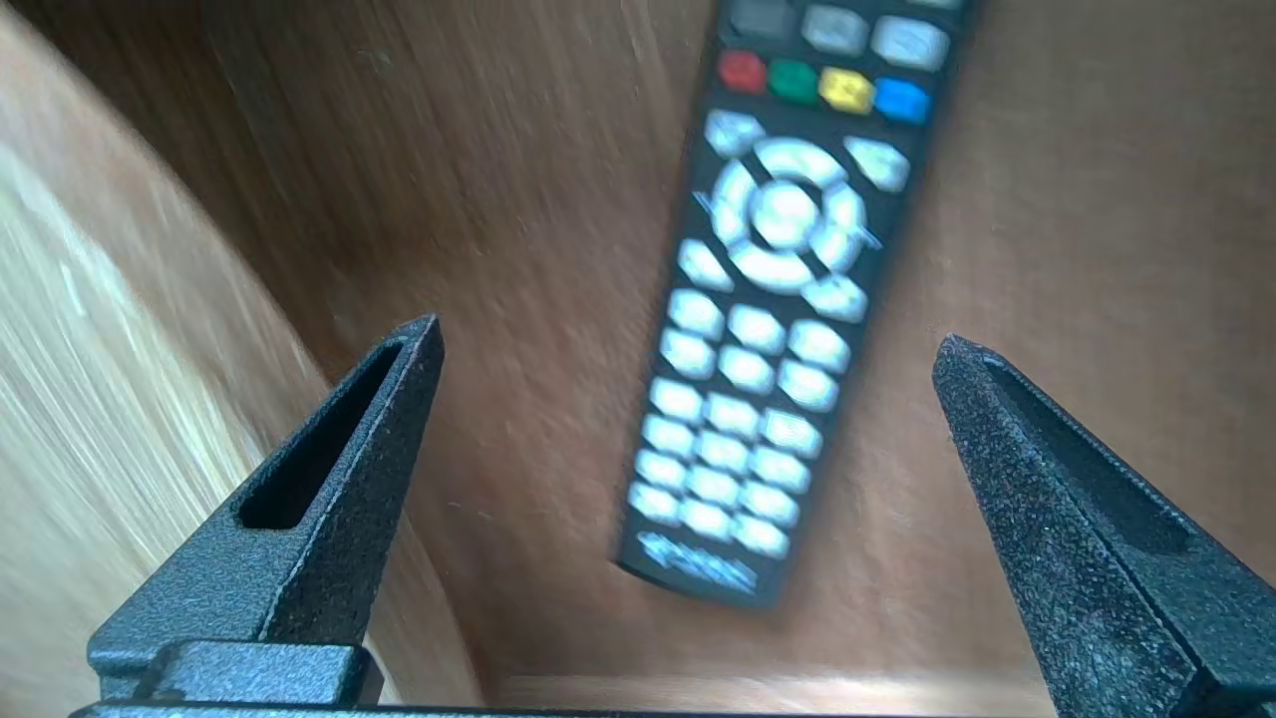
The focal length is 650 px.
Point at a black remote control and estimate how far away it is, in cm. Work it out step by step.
Location: (769, 329)
Endpoints: (678, 248), (867, 309)
Size in pixels = sqrt((867 - 678)^2 + (309 - 248)^2) = 199 px
True size ≈ 4.5 cm
Distance from the camera = focal length * true size / size in pixels = 650 * 4.5 / 199 = 14.7 cm
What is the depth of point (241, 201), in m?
0.18
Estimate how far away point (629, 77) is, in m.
0.15
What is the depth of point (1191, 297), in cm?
14.2
